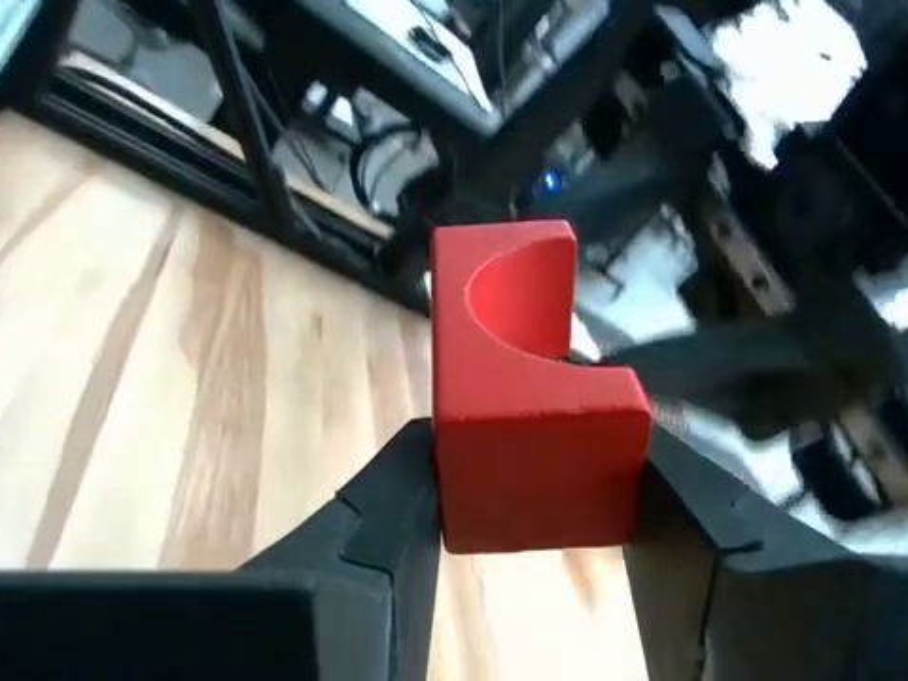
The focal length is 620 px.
distance from camera to the red arched block at pixel [540, 419], in cm? Format: JSON -> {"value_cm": 8.2}
Determine whether the red arched block at pixel [540, 419] is narrower than 6.5 centimetres. Format: JSON -> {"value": true}
